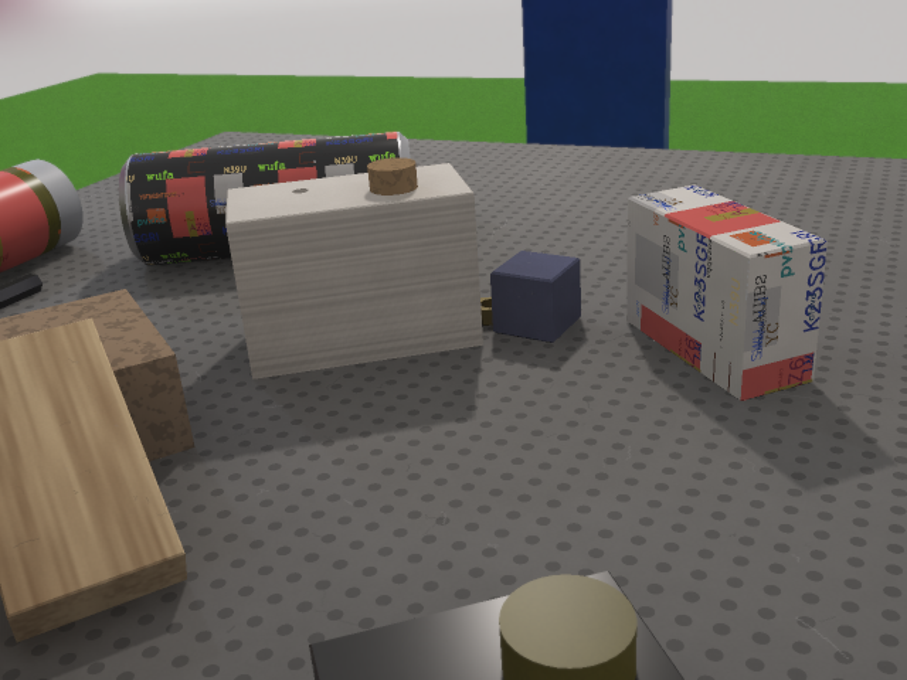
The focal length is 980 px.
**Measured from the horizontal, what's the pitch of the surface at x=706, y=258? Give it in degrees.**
90

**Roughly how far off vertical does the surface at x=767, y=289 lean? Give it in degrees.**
0

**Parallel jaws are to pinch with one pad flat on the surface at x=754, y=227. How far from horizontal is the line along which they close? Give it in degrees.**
90

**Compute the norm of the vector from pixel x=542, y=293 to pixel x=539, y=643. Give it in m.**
0.199

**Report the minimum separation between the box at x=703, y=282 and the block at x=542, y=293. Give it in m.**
0.018

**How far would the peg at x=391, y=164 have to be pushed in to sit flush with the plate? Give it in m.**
0.009

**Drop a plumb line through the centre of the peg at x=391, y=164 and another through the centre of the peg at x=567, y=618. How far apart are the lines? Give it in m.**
0.208

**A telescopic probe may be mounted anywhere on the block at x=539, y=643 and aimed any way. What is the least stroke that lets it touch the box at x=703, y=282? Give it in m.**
0.124

